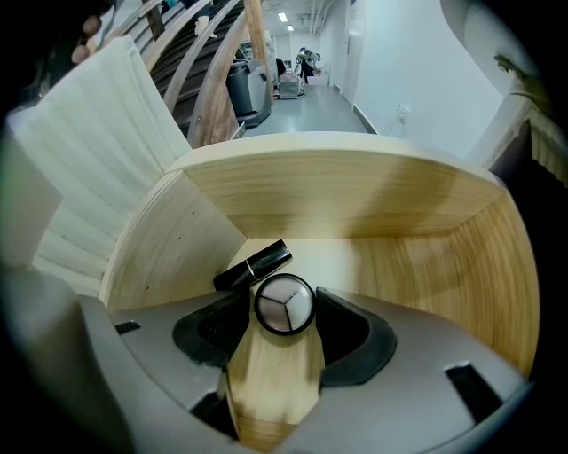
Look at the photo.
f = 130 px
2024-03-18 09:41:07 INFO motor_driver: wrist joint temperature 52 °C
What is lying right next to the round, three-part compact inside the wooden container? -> A black cylindrical item
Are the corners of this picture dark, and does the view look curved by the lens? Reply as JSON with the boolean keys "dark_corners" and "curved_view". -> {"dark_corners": true, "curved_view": true}
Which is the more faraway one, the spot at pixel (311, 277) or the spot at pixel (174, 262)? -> The spot at pixel (311, 277) is farther.
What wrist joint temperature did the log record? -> The log recorded a wrist joint temperature of 52 °C.
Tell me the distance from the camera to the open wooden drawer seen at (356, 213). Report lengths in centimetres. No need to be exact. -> 9 centimeters, roughly.
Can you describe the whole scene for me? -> A wide-angle view looks down past a grey gripper with black fingertips into a pale wooden container holding a round compact with a divided face and a black cylindrical item. Beyond it, a corridor with a grey floor and white walls stretches away, with equipment in the distance. Curved wooden pieces and a pale, pleated-looking surface are on the left.
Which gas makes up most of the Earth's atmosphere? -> Nitrogen
